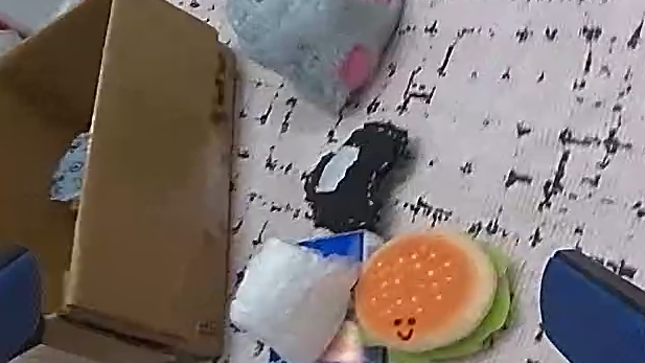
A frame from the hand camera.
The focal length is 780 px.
> Suppose the white soft wad gets towed away from the burger plush located at column 429, row 292. Which side of the white soft wad is at the back, right or left?
right
> To move the burger plush located at column 429, row 292 toward the middle of the image, do I slide it left or right?
left
> If the open cardboard box located at column 131, row 172 were knocked straight sideways toward the closer of the photo's left and right edges, which edge would it head for, left or right?
left
> After a vertical flip (top swapped with bottom), which half of the image would the part of the open cardboard box located at column 131, row 172 be in, left or right?
left
